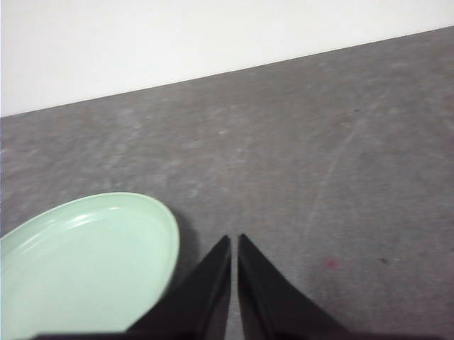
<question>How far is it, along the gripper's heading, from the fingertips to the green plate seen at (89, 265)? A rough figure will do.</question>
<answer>0.14 meters.</answer>
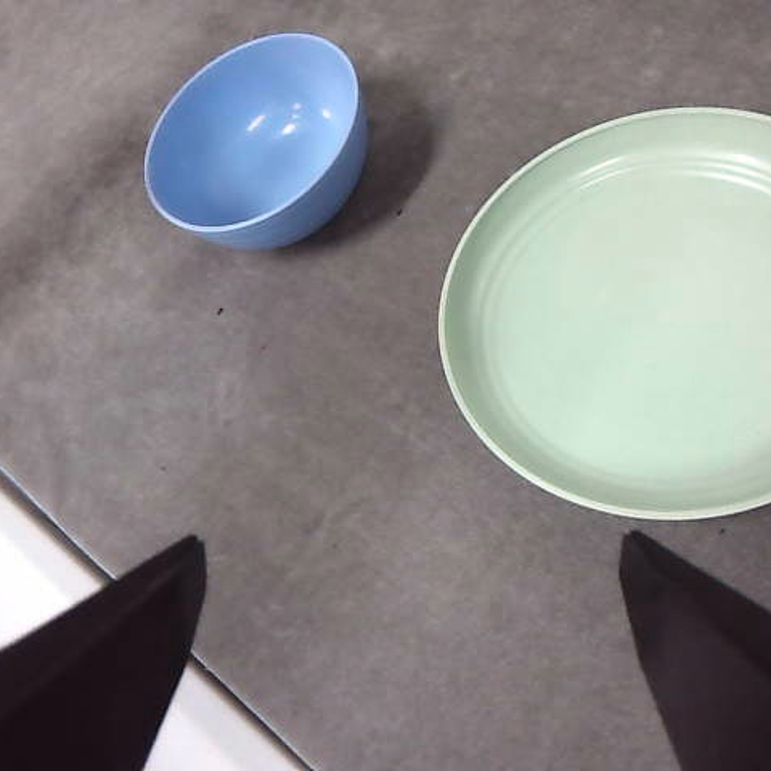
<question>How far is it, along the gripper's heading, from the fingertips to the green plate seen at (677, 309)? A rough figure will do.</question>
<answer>0.22 meters.</answer>
